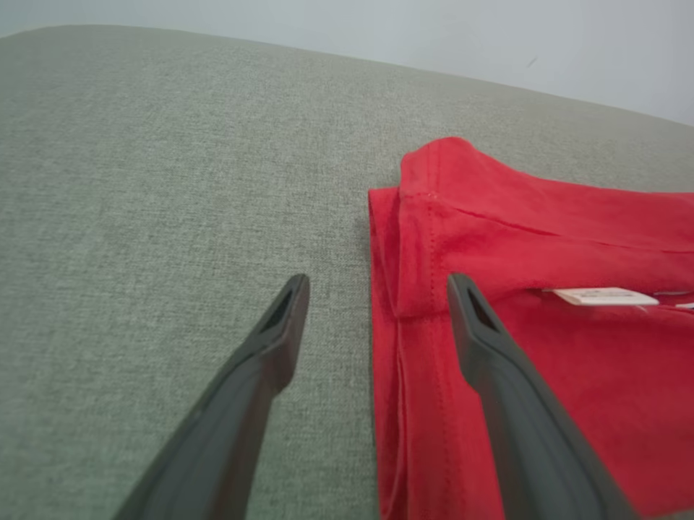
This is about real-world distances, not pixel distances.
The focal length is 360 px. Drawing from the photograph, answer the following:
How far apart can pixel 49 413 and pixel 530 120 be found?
32.1 cm

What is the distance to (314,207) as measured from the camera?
0.535 ft

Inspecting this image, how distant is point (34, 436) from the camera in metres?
0.10

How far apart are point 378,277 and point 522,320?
5.8 cm

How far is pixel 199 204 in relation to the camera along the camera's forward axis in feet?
0.52

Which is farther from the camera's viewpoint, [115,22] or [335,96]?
[115,22]

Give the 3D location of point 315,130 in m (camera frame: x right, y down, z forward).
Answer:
(-0.019, -0.076, 0.205)

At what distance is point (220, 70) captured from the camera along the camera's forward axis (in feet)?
0.83

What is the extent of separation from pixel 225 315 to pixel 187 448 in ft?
0.23

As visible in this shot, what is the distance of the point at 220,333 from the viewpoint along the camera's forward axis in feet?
0.41

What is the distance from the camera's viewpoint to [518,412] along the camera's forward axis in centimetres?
6.4

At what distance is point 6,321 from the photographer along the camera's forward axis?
11.8cm

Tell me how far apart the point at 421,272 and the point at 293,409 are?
0.197ft

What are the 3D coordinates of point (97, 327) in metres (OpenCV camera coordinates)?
(-0.083, 0.023, 0.121)

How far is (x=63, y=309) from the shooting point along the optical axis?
0.403ft

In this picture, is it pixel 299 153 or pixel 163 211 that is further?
pixel 299 153

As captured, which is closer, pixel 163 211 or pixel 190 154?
pixel 163 211

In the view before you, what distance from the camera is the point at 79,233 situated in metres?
0.14

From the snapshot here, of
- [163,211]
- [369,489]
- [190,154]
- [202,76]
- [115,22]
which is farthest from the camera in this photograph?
[115,22]

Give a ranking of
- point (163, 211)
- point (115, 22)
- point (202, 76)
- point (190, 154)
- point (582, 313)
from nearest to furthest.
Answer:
1. point (582, 313)
2. point (163, 211)
3. point (190, 154)
4. point (202, 76)
5. point (115, 22)

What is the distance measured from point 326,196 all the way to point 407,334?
7.9cm

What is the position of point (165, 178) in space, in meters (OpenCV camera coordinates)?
(-0.084, -0.038, 0.165)

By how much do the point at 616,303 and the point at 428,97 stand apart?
20.6 centimetres
